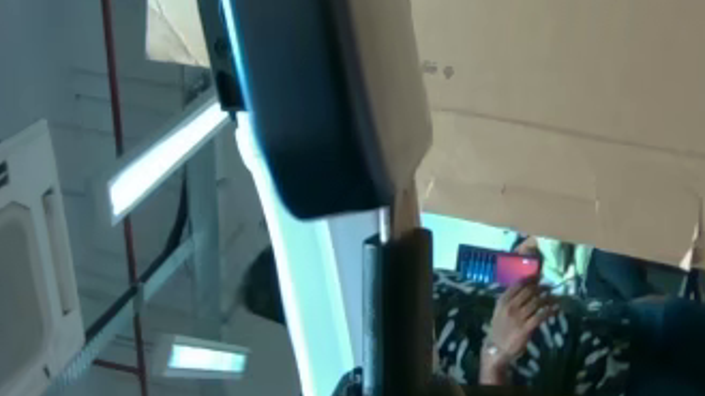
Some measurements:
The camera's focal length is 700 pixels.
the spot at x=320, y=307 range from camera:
0.28m
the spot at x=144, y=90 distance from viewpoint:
3.80m
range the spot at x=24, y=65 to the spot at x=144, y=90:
0.63m
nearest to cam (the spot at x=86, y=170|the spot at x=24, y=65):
The spot at x=24, y=65
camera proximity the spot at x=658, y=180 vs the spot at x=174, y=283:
The spot at x=658, y=180
